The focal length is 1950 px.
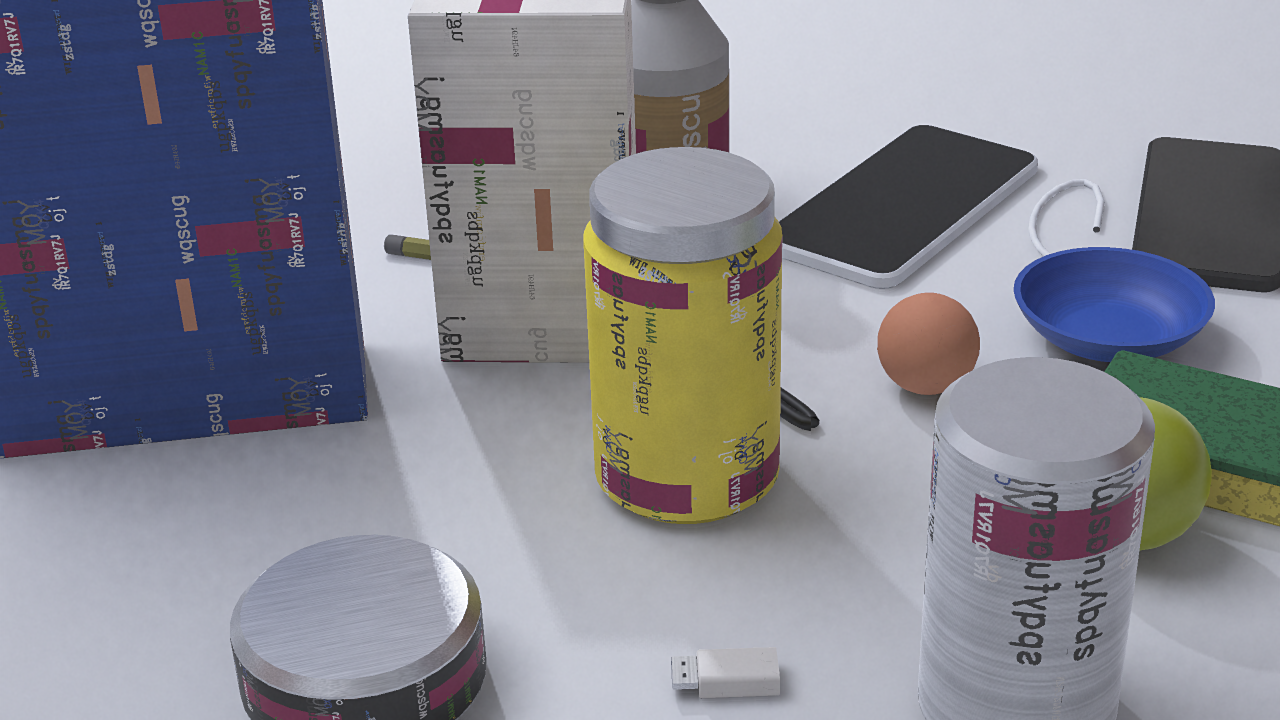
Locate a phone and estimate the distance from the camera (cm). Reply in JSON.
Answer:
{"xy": [903, 205], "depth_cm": 95.3}

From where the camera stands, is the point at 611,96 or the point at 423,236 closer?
the point at 611,96

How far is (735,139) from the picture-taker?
1.039 meters

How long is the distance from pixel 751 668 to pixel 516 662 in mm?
84

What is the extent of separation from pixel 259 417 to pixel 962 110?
0.447 metres

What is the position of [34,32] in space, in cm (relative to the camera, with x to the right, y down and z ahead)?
(-22.0, -11.9, 71.1)

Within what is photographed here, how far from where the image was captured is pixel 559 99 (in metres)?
0.787

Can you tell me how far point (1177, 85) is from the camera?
42.59 inches

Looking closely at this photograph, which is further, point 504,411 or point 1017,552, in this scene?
point 504,411

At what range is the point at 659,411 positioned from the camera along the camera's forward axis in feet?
2.361

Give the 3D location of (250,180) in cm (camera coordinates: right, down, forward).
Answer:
(-15.0, -6.9, 75.4)

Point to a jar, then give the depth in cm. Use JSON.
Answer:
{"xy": [684, 333], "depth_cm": 70.0}

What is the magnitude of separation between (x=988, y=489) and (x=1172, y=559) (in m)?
0.178

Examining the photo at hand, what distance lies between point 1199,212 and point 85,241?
1.697ft

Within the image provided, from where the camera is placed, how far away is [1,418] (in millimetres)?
793

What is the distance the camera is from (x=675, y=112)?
90.7 centimetres

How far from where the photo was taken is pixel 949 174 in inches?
38.56

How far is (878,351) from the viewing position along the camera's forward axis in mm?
818
